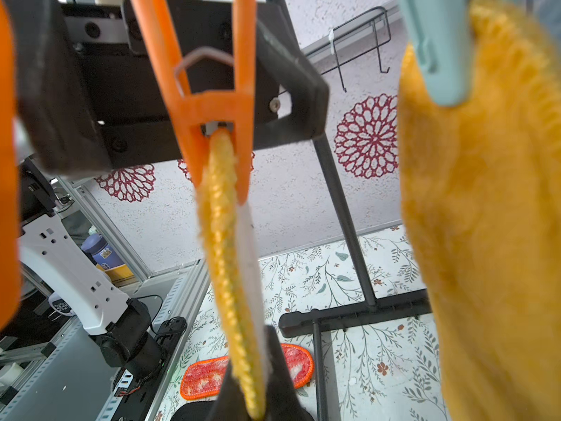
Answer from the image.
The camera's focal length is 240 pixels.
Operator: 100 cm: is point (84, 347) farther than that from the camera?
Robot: nope
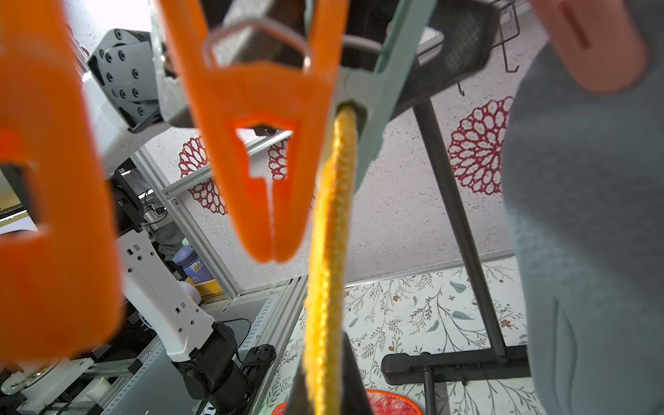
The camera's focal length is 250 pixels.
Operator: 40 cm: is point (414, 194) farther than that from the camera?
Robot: yep
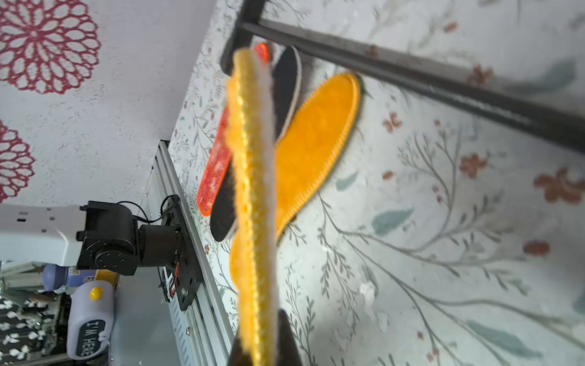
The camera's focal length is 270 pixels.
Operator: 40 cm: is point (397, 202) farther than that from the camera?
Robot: nope
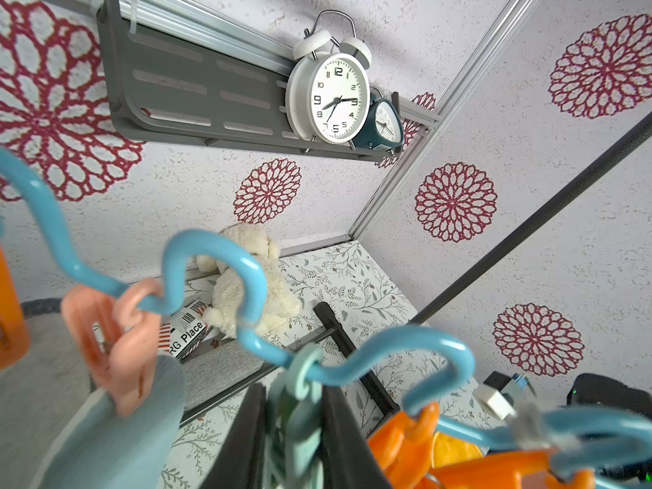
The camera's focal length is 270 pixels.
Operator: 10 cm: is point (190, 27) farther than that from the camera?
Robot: yep
